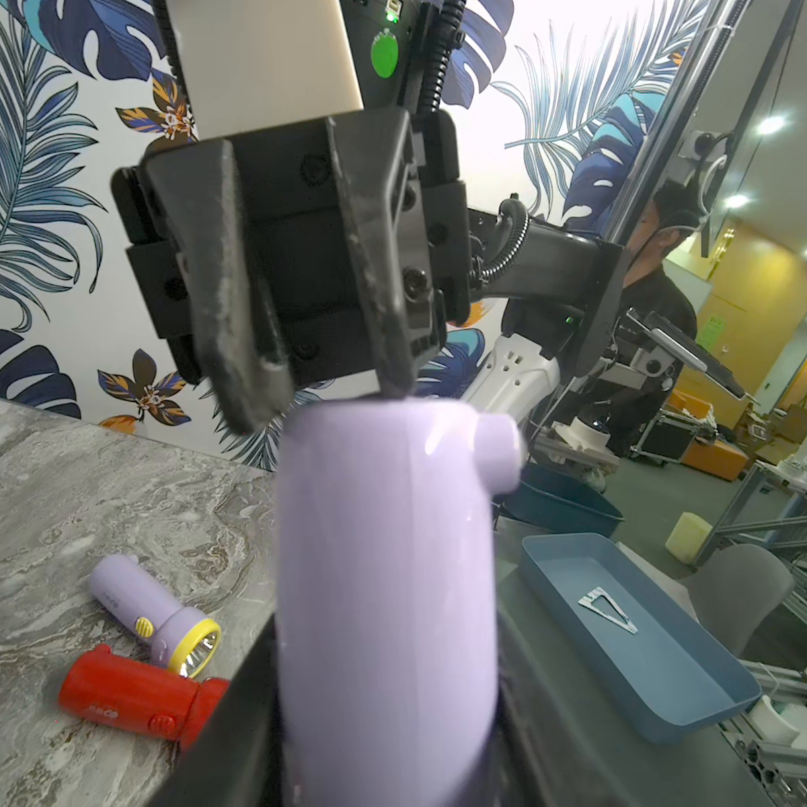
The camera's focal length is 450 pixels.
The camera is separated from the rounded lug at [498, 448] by 7.9 centimetres.
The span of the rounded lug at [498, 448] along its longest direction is 1.4 centimetres.
